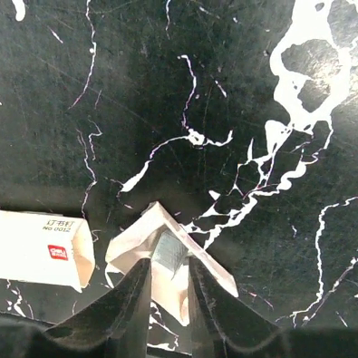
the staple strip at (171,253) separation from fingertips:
0.7 centimeters
